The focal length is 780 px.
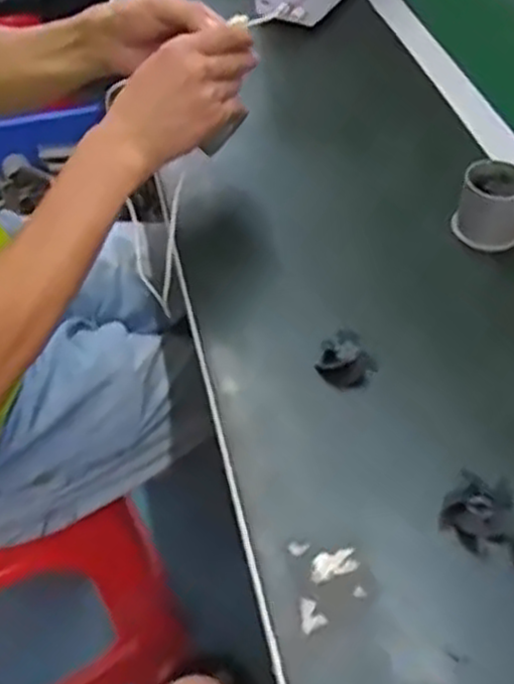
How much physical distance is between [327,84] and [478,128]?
0.567 ft

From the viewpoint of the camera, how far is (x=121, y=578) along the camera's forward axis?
41.93 inches

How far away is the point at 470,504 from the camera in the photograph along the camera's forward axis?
458 millimetres

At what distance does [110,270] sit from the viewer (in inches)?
32.74

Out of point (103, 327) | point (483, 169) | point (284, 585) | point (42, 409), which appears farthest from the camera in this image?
point (103, 327)

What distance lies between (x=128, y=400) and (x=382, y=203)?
296 millimetres

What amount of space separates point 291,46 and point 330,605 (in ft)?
2.098

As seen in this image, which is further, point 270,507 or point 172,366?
point 172,366

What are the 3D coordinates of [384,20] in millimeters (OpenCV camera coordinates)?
(147, -370, 871)

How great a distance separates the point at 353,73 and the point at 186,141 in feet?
1.095

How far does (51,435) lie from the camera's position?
0.701 metres

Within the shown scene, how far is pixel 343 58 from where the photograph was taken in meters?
0.826

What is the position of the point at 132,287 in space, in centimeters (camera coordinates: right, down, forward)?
(-13.2, -5.8, 83.0)

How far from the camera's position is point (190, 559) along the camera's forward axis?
46.43 inches

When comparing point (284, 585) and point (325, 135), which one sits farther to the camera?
point (325, 135)

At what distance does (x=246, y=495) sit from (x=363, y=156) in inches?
14.83

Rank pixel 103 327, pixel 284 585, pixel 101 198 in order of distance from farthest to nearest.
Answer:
pixel 103 327 → pixel 101 198 → pixel 284 585

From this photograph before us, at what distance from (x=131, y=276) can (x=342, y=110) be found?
0.280m

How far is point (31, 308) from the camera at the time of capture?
49.4cm

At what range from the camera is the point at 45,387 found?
68.7cm

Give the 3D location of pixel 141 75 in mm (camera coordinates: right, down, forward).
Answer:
(-81, -187, 539)

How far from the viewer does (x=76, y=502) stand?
0.779 m

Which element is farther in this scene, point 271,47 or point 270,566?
point 271,47
